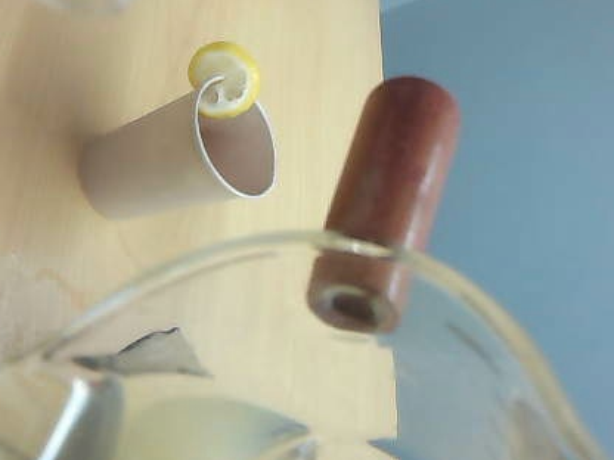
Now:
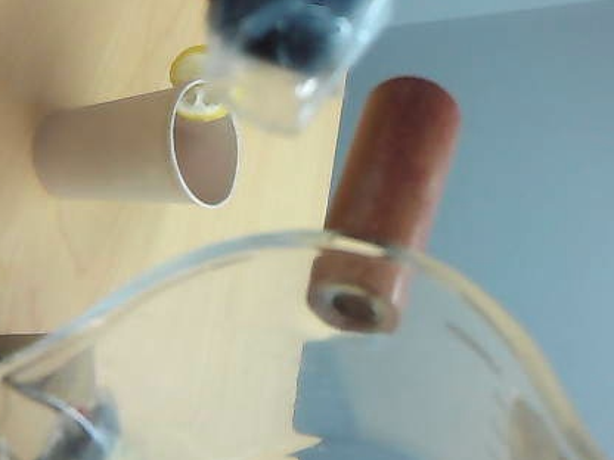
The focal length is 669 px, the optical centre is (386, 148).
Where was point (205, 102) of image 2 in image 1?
[228, 97]
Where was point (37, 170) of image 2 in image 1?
[88, 198]
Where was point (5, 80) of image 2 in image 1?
[36, 120]
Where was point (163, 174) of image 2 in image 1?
[202, 177]
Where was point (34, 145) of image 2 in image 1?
[80, 175]
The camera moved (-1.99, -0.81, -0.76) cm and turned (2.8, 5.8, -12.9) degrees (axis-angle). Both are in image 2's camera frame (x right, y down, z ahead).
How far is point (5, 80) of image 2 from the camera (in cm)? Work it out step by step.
Match in image 1: (36, 120)
Lens distortion: small
With the camera's turn undone = (36, 120) rotated by (-2.8, -5.8, 12.9) degrees = (-41, 62)
Shift in x = -41 - 5 = -46 px
Pixels from centre = -41 - 386 = -427 px
Depth = (focal length * move right - pixels from centre * move ahead) / shift = (669 * (-1.99) - (-427) * (-0.76)) / (-46) = (-1331.31 - 324.52) / (-46) = -1655.83 / (-46) = 36.0 cm
